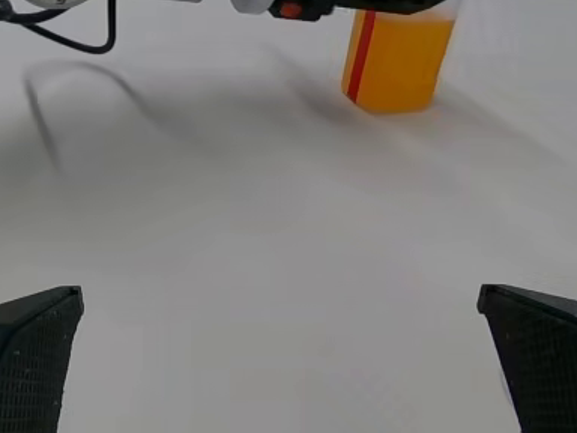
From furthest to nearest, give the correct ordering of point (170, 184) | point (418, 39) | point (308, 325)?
point (418, 39)
point (170, 184)
point (308, 325)

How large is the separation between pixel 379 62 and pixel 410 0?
0.134ft

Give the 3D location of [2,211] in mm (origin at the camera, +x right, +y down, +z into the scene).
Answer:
(-134, -3, 266)

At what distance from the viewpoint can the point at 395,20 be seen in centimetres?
37.0

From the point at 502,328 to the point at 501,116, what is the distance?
348 mm

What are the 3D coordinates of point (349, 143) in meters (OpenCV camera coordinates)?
(0.035, -0.043, 0.363)

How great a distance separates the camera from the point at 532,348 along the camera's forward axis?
0.092 m

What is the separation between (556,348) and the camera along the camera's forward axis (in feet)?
0.280

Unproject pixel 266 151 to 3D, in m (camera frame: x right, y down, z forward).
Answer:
(-0.013, -0.037, 0.340)

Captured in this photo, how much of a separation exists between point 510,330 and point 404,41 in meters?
0.311

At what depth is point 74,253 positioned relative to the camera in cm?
25.0

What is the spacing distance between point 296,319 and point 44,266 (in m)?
0.108

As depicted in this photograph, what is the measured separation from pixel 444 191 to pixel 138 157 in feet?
0.543

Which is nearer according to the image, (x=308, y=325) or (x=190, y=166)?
(x=308, y=325)

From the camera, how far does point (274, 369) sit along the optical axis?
0.701ft

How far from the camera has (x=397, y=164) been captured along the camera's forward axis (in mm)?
350

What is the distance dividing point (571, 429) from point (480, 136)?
0.332 meters

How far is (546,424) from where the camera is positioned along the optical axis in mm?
87

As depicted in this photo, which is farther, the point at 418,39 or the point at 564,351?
the point at 418,39

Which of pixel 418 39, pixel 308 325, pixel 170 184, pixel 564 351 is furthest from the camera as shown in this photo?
pixel 418 39

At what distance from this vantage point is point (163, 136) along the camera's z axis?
0.340m

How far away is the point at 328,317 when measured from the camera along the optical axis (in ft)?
0.784

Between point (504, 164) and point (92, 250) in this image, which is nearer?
point (92, 250)
